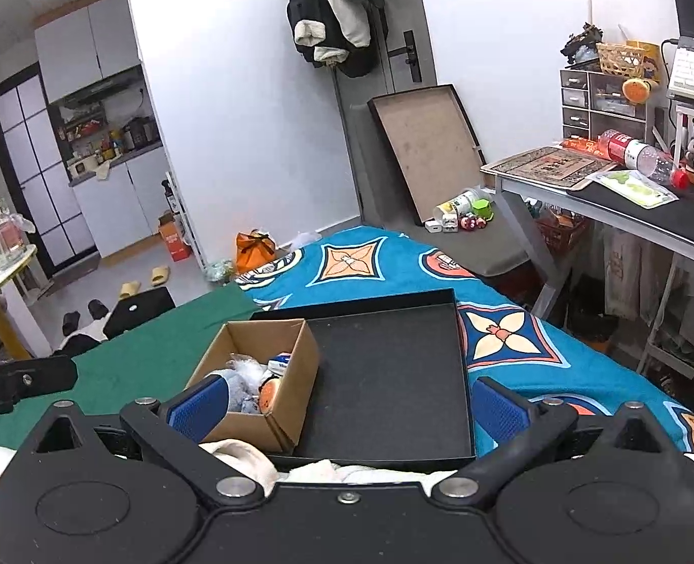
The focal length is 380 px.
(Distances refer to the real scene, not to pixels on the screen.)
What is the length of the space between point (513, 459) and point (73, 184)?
3208mm

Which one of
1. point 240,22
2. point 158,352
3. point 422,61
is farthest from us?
point 240,22

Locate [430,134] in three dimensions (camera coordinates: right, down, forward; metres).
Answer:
(0.275, -0.489, 1.169)

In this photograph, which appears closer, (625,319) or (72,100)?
(625,319)

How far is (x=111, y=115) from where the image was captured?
2.601 m

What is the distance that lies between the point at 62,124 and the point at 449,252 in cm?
334.0

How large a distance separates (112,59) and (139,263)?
167.9cm

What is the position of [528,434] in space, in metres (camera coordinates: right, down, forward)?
(0.039, 0.033, 0.070)

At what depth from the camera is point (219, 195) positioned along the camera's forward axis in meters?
1.802

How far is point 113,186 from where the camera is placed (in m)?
2.491

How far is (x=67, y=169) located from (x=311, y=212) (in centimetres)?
232.5

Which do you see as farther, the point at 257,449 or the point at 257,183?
the point at 257,183

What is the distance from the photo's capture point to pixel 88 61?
2.067 m

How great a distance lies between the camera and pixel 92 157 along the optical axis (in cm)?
239.6

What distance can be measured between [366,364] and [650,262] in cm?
68.6

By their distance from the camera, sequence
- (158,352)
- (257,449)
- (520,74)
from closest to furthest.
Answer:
(257,449) → (158,352) → (520,74)

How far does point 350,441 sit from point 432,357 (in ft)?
0.655

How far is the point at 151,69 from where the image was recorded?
1.384 meters

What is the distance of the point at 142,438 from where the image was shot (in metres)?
0.066

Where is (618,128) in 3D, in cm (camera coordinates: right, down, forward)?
(59.1, -33.7, 61.9)

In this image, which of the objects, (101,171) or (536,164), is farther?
(101,171)

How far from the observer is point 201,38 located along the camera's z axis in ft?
4.680

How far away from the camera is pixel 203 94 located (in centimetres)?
156.0
